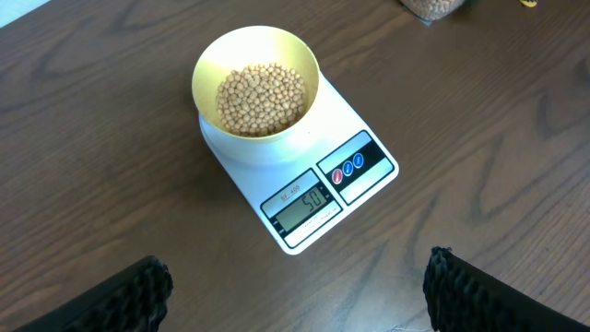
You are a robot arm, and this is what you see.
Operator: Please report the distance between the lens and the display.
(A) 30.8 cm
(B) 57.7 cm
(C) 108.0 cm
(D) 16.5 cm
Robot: A
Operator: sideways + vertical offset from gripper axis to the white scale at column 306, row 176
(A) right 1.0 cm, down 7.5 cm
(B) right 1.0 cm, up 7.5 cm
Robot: A
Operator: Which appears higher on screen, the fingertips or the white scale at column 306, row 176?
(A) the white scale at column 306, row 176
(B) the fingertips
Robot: A
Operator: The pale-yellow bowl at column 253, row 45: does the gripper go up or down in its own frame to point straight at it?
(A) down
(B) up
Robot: B
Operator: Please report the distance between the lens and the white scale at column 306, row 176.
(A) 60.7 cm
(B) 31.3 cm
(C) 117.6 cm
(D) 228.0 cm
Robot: B
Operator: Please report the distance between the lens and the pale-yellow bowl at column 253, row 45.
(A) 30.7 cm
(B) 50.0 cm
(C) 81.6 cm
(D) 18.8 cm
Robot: A
